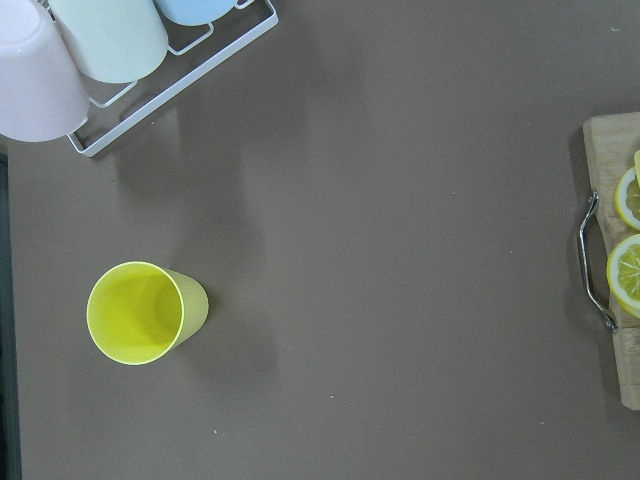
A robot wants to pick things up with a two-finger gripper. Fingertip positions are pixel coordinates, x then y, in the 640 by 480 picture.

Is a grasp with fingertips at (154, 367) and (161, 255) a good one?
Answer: Yes

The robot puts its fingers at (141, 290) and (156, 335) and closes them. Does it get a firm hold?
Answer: No

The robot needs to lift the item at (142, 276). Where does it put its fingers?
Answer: [[146, 255], [156, 367]]

